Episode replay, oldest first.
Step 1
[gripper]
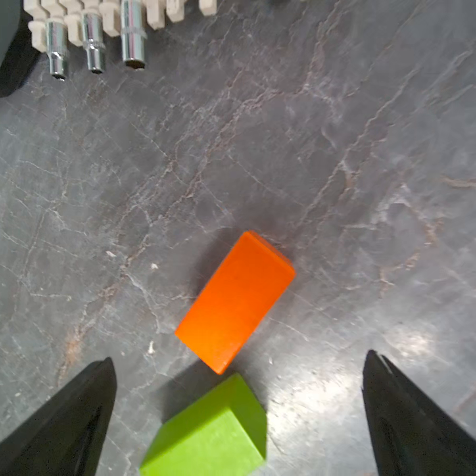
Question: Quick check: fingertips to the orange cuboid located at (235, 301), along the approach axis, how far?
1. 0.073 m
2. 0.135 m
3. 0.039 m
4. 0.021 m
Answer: 3

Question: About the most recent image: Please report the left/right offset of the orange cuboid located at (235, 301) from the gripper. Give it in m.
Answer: Left 0.003 m.

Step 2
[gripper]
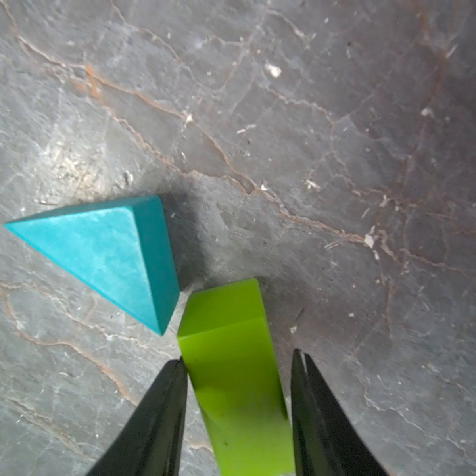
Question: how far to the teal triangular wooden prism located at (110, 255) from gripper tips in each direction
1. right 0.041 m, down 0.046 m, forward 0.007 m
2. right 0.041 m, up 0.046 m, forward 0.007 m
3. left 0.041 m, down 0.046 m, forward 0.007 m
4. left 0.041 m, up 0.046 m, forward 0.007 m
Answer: 4

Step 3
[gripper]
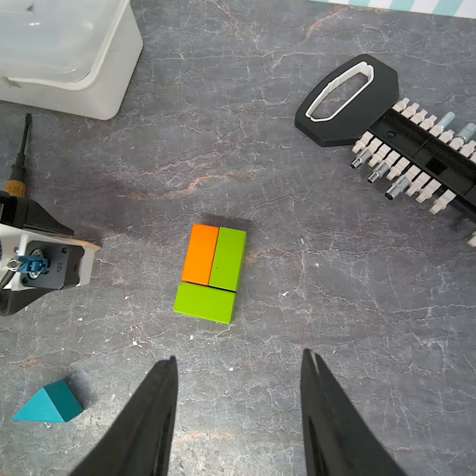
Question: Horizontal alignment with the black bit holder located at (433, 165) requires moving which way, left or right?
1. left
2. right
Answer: 2

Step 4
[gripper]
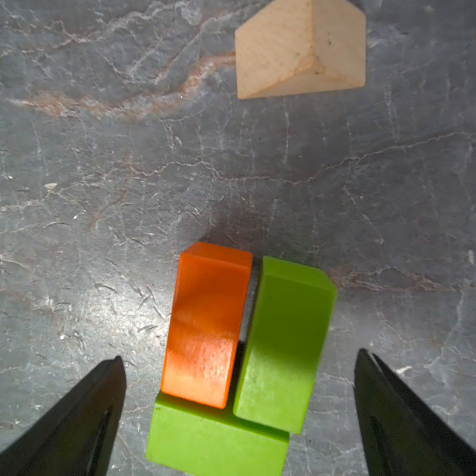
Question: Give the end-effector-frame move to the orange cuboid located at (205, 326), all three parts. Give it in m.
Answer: Left 0.015 m, up 0.011 m, forward 0.015 m.

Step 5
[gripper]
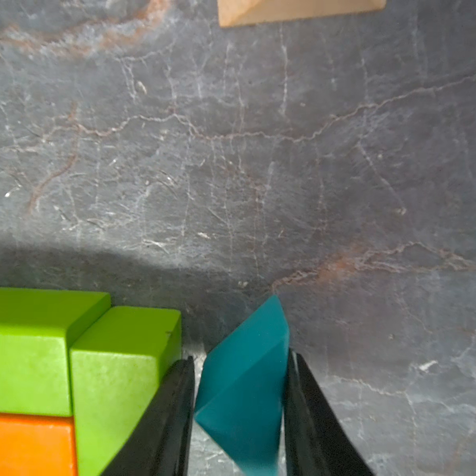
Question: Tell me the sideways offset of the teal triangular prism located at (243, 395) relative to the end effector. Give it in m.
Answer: Left 0.001 m.

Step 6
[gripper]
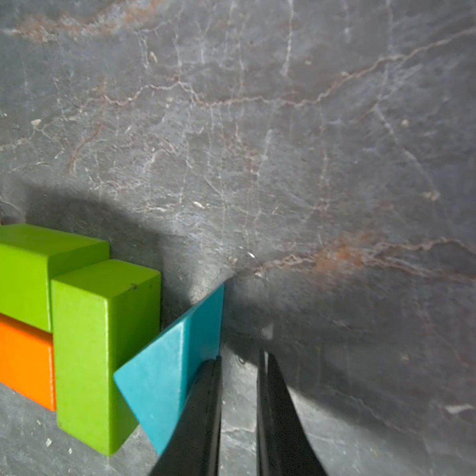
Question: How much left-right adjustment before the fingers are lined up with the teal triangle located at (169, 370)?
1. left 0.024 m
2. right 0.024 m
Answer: 1

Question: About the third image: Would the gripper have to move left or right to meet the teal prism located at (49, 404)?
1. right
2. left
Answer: 2

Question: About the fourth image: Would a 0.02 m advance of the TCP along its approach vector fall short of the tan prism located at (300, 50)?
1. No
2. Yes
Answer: 2

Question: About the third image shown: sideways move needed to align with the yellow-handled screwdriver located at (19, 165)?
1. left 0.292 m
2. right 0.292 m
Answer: 1

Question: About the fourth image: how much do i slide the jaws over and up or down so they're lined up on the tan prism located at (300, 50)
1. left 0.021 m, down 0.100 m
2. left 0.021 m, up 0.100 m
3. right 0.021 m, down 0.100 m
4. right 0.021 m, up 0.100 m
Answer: 4

